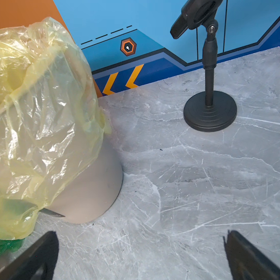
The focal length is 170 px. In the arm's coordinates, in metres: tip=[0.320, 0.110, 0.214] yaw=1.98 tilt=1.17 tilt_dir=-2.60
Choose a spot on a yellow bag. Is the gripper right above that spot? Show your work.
Yellow bag: at (9, 127)
Where the gripper would land: (181, 271)
Offset right in the image ≈ -0.098 m
Offset up in the image ≈ 0.076 m
Image right, in the arm's axes = (cos(yaw), sin(yaw)) = (cos(1.98), sin(1.98)) = (-0.398, 0.917)
Image up, in the arm's axes = (-sin(yaw), cos(yaw)) = (-0.917, -0.398)
Move = offset right · image right + offset up · image up = -0.098 · (-0.398, 0.917) + 0.076 · (-0.917, -0.398) = (-0.031, -0.120) m
New position = tip + move = (0.320, 0.110) + (-0.031, -0.120) = (0.289, -0.010) m
Distance to move = √((-0.031)² + (-0.120)²) = 0.124 m
Lined up (within 0.02 m)? 0.124 ≥ 0.02, so no
